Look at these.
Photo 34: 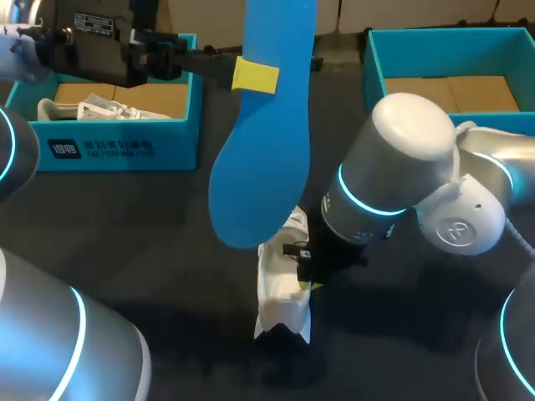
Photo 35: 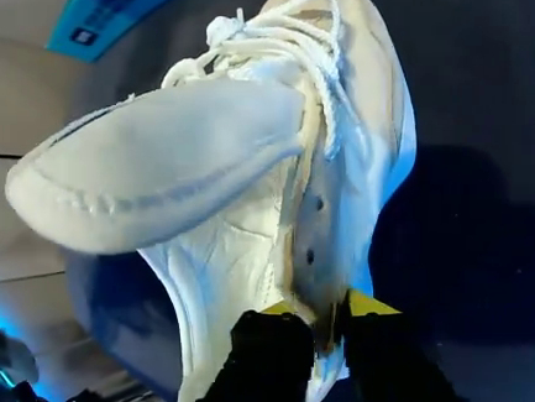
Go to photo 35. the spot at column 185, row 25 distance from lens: 10.1 inches
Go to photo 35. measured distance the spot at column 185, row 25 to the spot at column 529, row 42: 13.8 inches
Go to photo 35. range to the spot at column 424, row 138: 5.4 inches
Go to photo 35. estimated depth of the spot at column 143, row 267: 11.6 inches
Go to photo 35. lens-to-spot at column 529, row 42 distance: 3.4 inches
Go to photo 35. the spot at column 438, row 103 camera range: 5.2 inches
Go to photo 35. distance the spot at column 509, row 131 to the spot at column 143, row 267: 15.1 inches
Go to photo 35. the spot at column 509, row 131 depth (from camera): 4.2 inches
